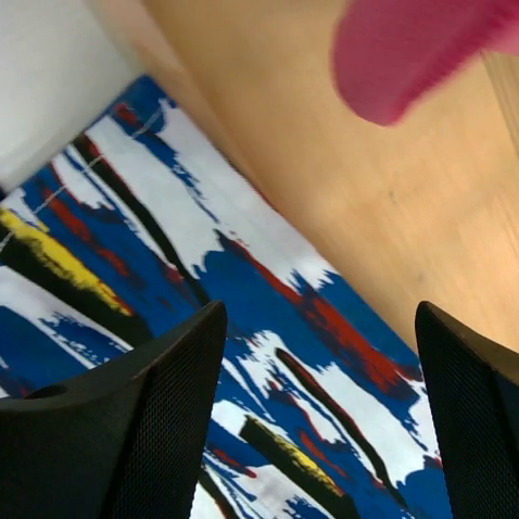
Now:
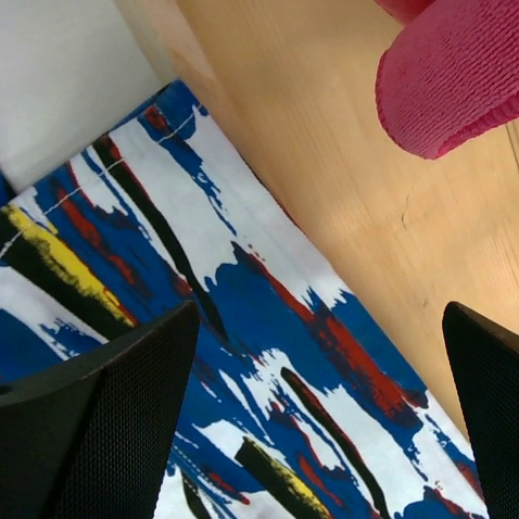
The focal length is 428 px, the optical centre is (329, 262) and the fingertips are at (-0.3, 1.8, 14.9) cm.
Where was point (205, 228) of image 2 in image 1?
[188, 218]
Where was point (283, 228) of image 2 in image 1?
[263, 214]
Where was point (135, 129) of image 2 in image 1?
[110, 126]
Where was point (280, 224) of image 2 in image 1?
[260, 210]
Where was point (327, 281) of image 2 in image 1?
[311, 263]
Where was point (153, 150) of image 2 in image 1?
[129, 145]
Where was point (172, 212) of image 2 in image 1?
[154, 204]
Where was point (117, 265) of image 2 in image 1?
[108, 258]
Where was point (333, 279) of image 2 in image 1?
[317, 261]
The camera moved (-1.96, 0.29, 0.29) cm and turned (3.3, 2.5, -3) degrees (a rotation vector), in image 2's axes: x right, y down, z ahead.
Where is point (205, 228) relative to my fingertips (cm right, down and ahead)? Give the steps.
In image 1: (188, 218)
Lens distortion: small
With the camera's turn undone = (188, 218) rotated by (-3.3, -2.5, 3) degrees = (170, 234)
Shift in x = 170 − 205 = -35 px
Pixels from centre = 170 − 329 = -159 px
Depth = (focal length × move right − pixels from centre × move ahead) ÷ shift = (428 × (-1.96) − (-159) × 0.29) ÷ (-35) = (-838.88 − (-46.11)) ÷ (-35) = -792.77 ÷ (-35) = 22.7 cm
Right of the camera = (x − centre x) × depth ÷ focal length = (205 − 329) × 22.7 ÷ 428 = -6.6 cm
Down from the camera = (y − centre y) × depth ÷ focal length = (228 − 262) × 22.7 ÷ 428 = -1.8 cm
Offset = (right, down, depth) − fingertips = (-6.6, -1.8, 22.7) − (-0.3, 1.8, 14.9) = (-6.3, -3.6, 7.8) cm
Between the fingers? no
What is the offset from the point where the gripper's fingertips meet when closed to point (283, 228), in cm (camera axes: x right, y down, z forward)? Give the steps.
In image 1: (263, 214)
Lens distortion: small
With the camera's turn undone = (263, 214) rotated by (-3.3, -2.5, 3) degrees = (246, 235)
Shift in x = 246 − 283 = -37 px
Pixels from centre = 246 − 329 = -83 px
Depth = (focal length × move right − pixels from centre × move ahead) ÷ shift = (428 × (-1.96) − (-83) × 0.29) ÷ (-37) = (-838.88 − (-24.07)) ÷ (-37) = -814.81 ÷ (-37) = 22.0 cm
Right of the camera = (x − centre x) × depth ÷ focal length = (283 − 329) × 22.0 ÷ 428 = -2.4 cm
Down from the camera = (y − centre y) × depth ÷ focal length = (228 − 262) × 22.0 ÷ 428 = -1.7 cm
Offset = (right, down, depth) − fingertips = (-2.4, -1.7, 22.0) − (-0.3, 1.8, 14.9) = (-2.1, -3.5, 7.1) cm
Between the fingers? no
